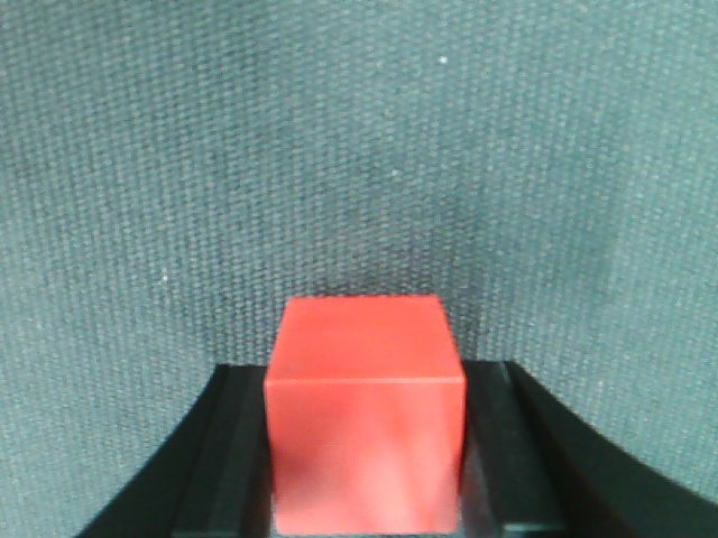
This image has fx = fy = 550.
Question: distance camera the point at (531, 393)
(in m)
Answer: About 0.098 meters from the camera.

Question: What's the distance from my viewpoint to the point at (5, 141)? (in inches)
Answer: 4.6 inches from the camera.

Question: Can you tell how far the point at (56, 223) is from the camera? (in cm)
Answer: It's roughly 12.2 centimeters from the lens.

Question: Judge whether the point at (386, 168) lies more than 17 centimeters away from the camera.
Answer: no

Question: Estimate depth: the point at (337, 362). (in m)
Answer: I'd say 0.094 meters.

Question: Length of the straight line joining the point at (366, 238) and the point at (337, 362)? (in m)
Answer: Approximately 0.036 meters.

